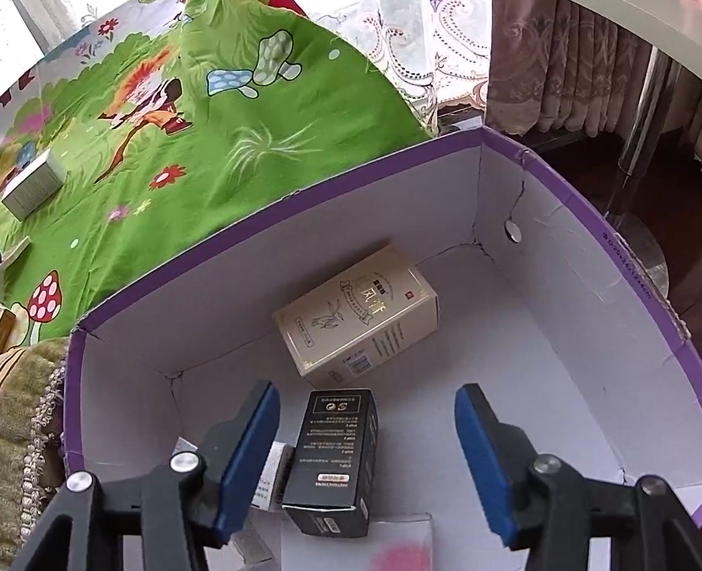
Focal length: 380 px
viewer distance to the point at <95, 299>: 21.8 cm
depth reading for the point at <429, 315>: 24.7 cm
distance the point at <52, 200> to the point at <429, 315>: 42.1 cm
the point at <52, 200> distance from viewpoint: 33.2 cm
depth at the point at <602, 402>: 20.0 cm
distance between the point at <95, 299> and the point at <125, 494>: 19.9 cm
estimated depth of the point at <125, 494>: 6.5 cm
